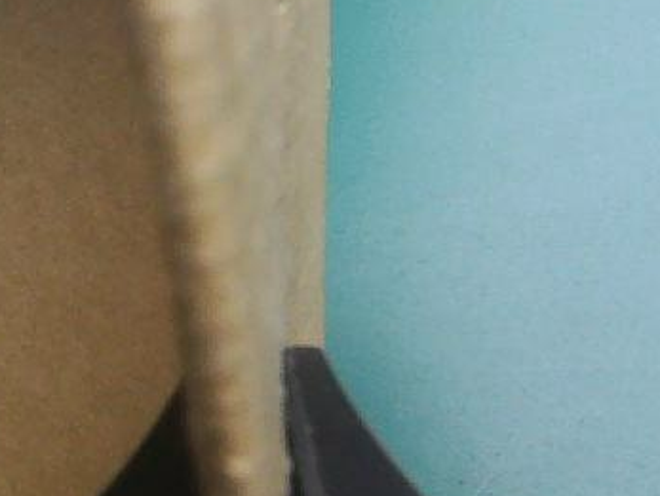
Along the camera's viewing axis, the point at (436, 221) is 0.39 m out.
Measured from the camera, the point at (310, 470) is 0.09 m away.
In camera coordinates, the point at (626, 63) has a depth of 0.40 m.
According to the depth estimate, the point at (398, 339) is 0.38 m from the camera.
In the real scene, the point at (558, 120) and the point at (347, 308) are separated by 0.12 m, point to point.
